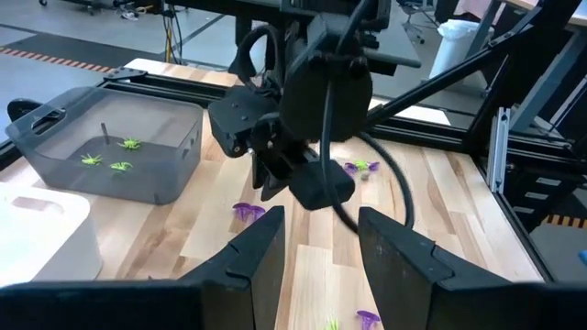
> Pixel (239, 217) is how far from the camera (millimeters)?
386 millimeters.
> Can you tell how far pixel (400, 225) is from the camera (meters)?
0.088 meters.
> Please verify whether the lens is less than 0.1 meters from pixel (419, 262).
Yep.
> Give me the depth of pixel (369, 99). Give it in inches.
7.8 inches.
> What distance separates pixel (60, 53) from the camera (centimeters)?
258.1 centimeters.
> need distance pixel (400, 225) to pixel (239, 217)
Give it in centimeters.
31.9 centimeters.
